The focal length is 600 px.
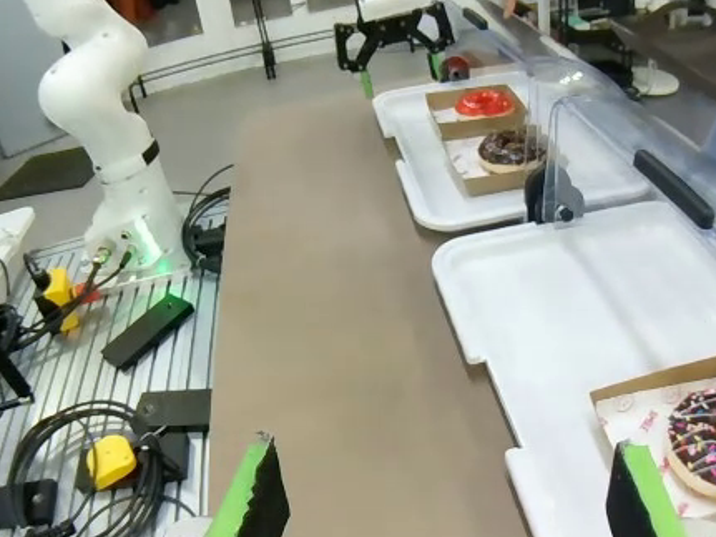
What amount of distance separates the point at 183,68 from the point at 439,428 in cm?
446.3

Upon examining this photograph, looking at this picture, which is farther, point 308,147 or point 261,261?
point 308,147

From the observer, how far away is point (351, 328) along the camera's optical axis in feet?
1.971

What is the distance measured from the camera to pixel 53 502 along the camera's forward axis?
2.104 ft

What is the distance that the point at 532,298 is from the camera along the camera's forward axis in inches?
22.79

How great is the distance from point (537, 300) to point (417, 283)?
0.430 feet

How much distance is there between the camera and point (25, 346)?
0.875 m

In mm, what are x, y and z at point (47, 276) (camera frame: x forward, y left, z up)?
(895, 508, -11)

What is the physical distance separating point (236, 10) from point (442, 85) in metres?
3.709

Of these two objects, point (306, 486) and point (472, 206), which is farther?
point (472, 206)

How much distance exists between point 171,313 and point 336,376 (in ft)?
1.409

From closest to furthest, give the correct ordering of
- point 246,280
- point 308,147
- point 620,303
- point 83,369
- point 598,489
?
1. point 598,489
2. point 620,303
3. point 246,280
4. point 83,369
5. point 308,147

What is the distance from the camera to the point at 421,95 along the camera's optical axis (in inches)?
39.93

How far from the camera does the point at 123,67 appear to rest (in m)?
0.852

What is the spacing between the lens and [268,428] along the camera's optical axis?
1.689 feet

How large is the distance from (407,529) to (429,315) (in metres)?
0.236

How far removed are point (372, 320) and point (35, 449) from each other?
48.9cm

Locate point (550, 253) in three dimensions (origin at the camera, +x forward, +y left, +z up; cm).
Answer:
(62.8, -20.8, 1.7)

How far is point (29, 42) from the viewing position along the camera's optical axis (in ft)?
12.298

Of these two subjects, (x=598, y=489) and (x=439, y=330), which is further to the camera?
(x=439, y=330)

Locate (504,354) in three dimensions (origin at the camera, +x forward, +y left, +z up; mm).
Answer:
(526, -131, -78)

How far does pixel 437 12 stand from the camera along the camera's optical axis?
702 mm

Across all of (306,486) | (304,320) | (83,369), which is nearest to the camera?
(306,486)
